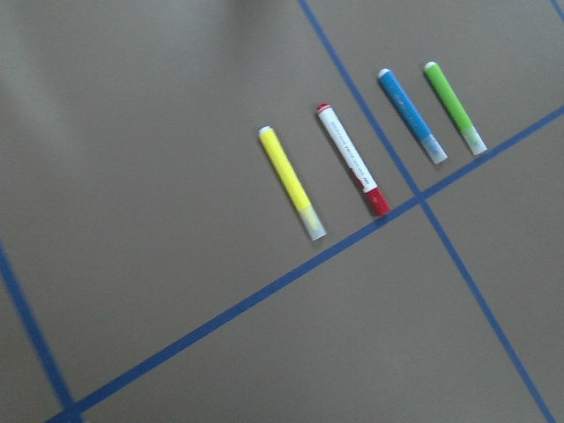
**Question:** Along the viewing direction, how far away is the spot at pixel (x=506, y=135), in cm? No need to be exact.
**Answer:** 52 cm

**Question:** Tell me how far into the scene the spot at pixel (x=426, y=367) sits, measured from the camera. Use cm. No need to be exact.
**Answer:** 42 cm

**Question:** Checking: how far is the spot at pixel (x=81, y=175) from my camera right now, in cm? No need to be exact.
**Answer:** 37 cm

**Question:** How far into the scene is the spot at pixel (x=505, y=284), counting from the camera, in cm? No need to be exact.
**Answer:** 47 cm

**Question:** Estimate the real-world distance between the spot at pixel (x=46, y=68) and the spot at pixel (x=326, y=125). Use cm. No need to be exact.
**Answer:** 28 cm

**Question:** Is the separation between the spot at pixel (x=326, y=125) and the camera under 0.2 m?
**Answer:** no

